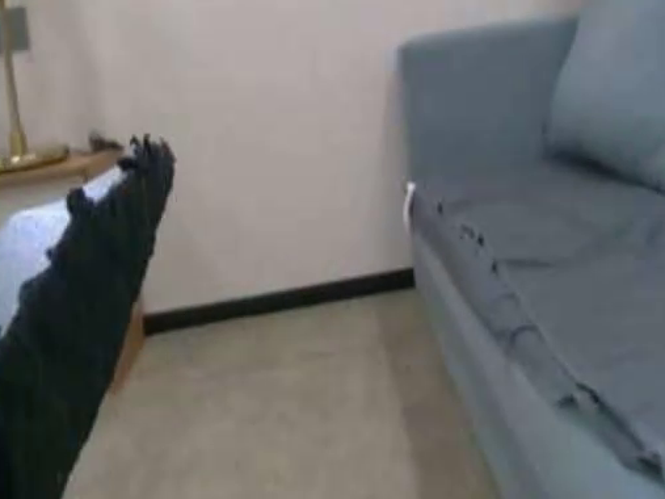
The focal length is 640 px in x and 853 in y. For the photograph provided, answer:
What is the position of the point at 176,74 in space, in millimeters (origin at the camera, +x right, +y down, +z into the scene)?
(-453, -388, 1883)

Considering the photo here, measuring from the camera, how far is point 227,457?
1328 millimetres

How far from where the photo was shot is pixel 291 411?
57.23 inches

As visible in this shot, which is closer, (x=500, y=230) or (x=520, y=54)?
(x=500, y=230)

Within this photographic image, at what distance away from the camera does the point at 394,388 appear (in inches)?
58.06

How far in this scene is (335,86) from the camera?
1.899 meters

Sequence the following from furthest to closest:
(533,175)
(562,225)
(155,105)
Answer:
(155,105) → (533,175) → (562,225)

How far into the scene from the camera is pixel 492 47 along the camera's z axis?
1738mm

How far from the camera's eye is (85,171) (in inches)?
62.89

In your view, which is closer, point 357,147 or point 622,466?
point 622,466

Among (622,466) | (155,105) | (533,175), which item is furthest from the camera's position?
(155,105)

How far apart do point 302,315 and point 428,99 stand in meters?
0.610

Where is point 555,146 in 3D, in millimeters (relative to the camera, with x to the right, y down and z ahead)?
(600, -207, 1660)

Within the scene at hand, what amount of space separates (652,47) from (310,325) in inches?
41.94

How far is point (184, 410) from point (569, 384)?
1.075 metres

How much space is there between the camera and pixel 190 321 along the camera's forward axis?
1980 millimetres

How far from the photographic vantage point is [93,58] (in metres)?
1.872

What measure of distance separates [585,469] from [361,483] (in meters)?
0.645

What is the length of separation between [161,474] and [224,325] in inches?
26.02

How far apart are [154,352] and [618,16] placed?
1381 mm

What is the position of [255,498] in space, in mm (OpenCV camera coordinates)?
(-135, 330, 1194)

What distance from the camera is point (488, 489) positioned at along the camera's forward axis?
1.110 meters

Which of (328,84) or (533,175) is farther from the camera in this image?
(328,84)
